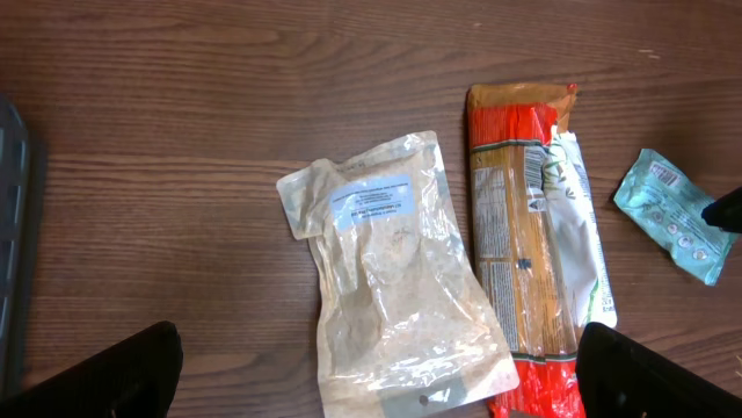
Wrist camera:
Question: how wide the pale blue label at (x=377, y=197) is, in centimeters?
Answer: My estimate is 3.2 cm.

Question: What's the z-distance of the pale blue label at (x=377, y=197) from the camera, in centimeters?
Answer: The depth is 31.2 cm.

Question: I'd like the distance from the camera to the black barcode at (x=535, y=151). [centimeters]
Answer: Depth: 31.3 cm.

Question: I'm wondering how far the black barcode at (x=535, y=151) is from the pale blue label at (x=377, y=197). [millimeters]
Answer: Best guess: 137 mm.

